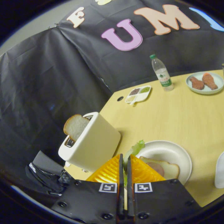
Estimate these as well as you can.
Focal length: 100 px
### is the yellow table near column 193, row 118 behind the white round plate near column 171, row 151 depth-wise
Yes

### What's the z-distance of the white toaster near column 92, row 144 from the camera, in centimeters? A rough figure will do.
Roughly 29 cm.

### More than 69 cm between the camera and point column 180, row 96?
No

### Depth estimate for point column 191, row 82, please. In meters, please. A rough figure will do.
Depth: 0.40 m.

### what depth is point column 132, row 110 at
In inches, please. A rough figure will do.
21 in, roughly.

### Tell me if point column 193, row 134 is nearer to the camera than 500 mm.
Yes

